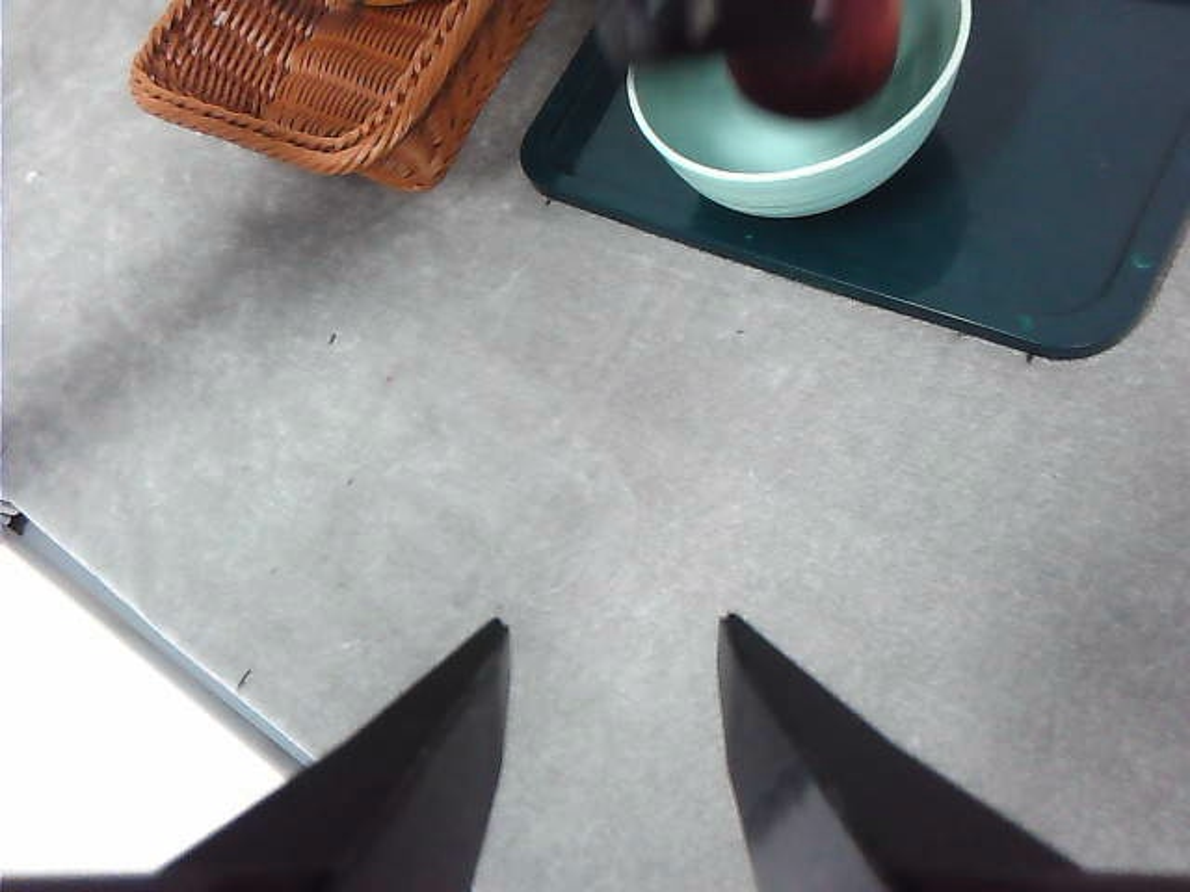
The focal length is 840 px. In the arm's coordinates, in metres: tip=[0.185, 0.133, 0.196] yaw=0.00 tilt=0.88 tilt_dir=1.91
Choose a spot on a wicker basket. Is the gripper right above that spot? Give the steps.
Wicker basket: at (324, 84)
Going straight down, the gripper lands at: (811, 755)
Gap right in the image ≈ -0.223 m
Gap up in the image ≈ 0.343 m
Image right, in the arm's axes = (cos(yaw), sin(yaw)) = (cos(0.00), sin(0.00)) = (1.000, 0.000)
Image up, in the arm's axes = (-sin(yaw), cos(yaw)) = (0.000, 1.000)
Move = gap right × image right + gap up × image up = -0.223 × (1.000, 0.000) + 0.343 × (0.000, 1.000) = (-0.223, 0.343) m
New position = tip + move = (0.185, 0.133) + (-0.223, 0.343) = (-0.038, 0.476) m
Length of the move = √((-0.223)² + 0.343²) = 0.409 m
Lined up (within 0.02 m)? 0.409 ≥ 0.02, so no
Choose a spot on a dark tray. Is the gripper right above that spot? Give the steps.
Dark tray: at (1027, 233)
Going straight down, the gripper lands at: (811, 755)
Gap right in the image ≈ 0.094 m
Gap up in the image ≈ 0.173 m
Image right, in the arm's axes = (cos(yaw), sin(yaw)) = (cos(0.00), sin(0.00)) = (1.000, 0.000)
Image up, in the arm's axes = (-sin(yaw), cos(yaw)) = (0.000, 1.000)
Move = gap right × image right + gap up × image up = 0.094 × (1.000, 0.000) + 0.173 × (0.000, 1.000) = (0.094, 0.173) m
New position = tip + move = (0.185, 0.133) + (0.094, 0.173) = (0.279, 0.306) m
Length of the move = √(0.094² + 0.173²) = 0.197 m
Lined up (within 0.02 m)? 0.197 ≥ 0.02, so no
